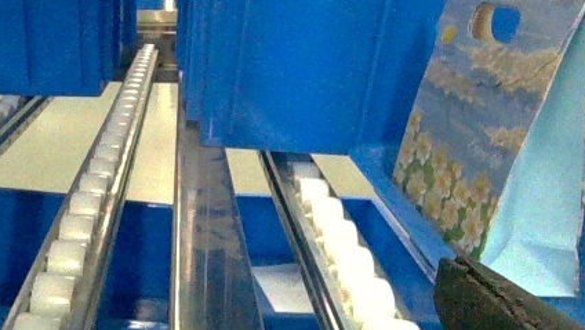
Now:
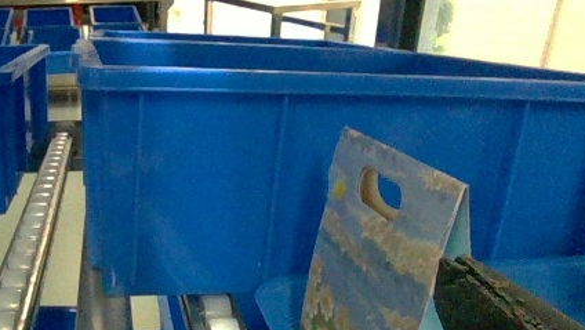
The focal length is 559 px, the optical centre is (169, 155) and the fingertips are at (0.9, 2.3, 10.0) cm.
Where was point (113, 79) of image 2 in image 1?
out of view
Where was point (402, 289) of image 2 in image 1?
[512, 104]
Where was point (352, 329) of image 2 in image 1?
[451, 161]
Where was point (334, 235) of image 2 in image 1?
[439, 81]
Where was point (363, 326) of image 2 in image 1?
[464, 153]
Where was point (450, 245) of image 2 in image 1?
[572, 46]
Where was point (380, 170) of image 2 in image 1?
[497, 2]
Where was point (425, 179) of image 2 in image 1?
out of view
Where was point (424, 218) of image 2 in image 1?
[544, 29]
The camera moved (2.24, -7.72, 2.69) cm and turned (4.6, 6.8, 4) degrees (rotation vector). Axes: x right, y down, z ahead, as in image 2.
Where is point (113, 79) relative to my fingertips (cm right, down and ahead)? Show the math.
Match in image 1: out of view, so can't triangulate
Depth: about 35.6 cm
Right of the camera = (x - centre x) * depth / focal length = (113 - 169) * 35.6 / 559 = -3.6 cm
Down from the camera = (y - centre y) * depth / focal length = (79 - 155) * 35.6 / 559 = -4.8 cm
Offset = (right, down, depth) - fingertips = (-3.6, -4.8, 35.6) - (0.9, 2.3, 10.0) = (-4.5, -7.1, 25.6) cm
If I closed now, would that point be between the fingertips? no
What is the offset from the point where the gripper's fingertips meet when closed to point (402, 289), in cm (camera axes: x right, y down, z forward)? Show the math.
Match in image 1: (512, 104)
Lens distortion: small
Without the rotation = (512, 104) rotated by (-4.6, -6.8, -4) degrees = (422, 131)
Disparity in y = 131 - 289 = -158 px
Pixels from centre = 131 - 155 = -24 px
Depth = (focal length * move down - pixels from centre * move ahead) / disparity = (559 * (-7.72) - (-24) * 2.69) / (-158) = (-4315.48 - (-64.56)) / (-158) = -4250.92 / (-158) = 26.9 cm
Right of the camera = (x - centre x) * depth / focal length = (402 - 169) * 26.9 / 559 = 11.2 cm
Down from the camera = (y - centre y) * depth / focal length = (289 - 155) * 26.9 / 559 = 6.4 cm
Offset = (right, down, depth) - fingertips = (11.2, 6.4, 26.9) - (0.9, 2.3, 10.0) = (10.3, 4.1, 16.9) cm
If I closed now, would that point be between the fingertips? no
